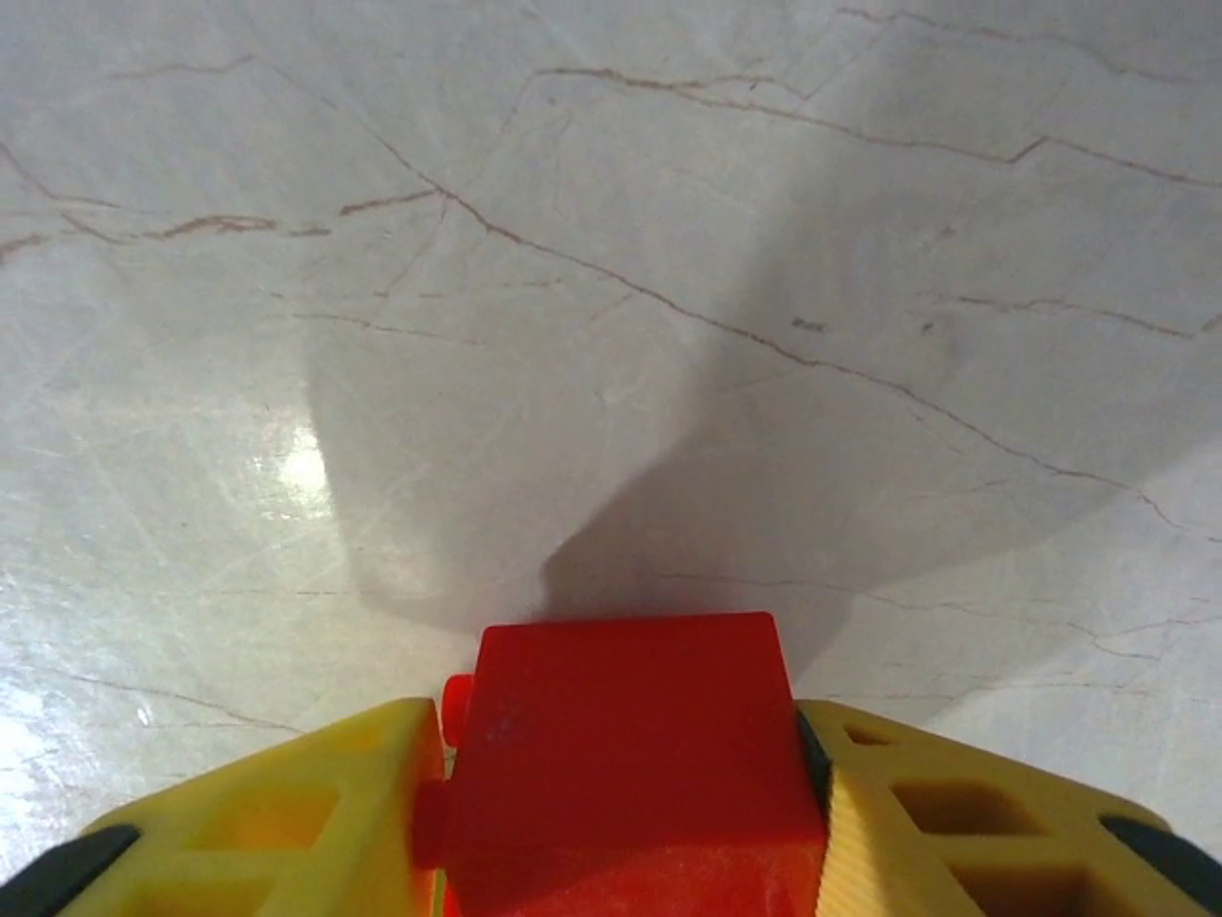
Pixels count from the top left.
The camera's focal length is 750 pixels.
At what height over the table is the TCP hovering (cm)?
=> 1.8 cm
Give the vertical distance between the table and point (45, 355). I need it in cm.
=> 0.0 cm
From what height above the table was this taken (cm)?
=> 7.9 cm
